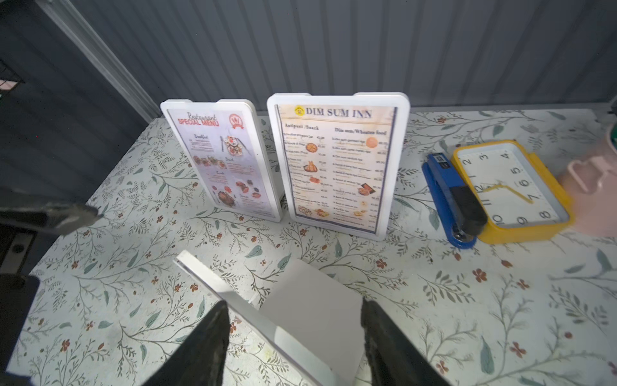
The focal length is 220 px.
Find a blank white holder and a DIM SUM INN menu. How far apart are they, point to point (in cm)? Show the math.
Blank white holder: at (307, 318), depth ≈ 32.4 cm
DIM SUM INN menu: at (337, 140), depth ≈ 27.8 cm
Difference in the image plane ≈ 24.2 cm
Depth difference = 32.4 - 27.8 = 4.6 cm
Total distance = √(difference in the image plane² + depth difference²) = √(24.2² + 4.6²) = 24.6 cm
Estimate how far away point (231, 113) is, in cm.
29.6
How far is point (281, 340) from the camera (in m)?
0.131
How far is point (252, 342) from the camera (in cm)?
32.5
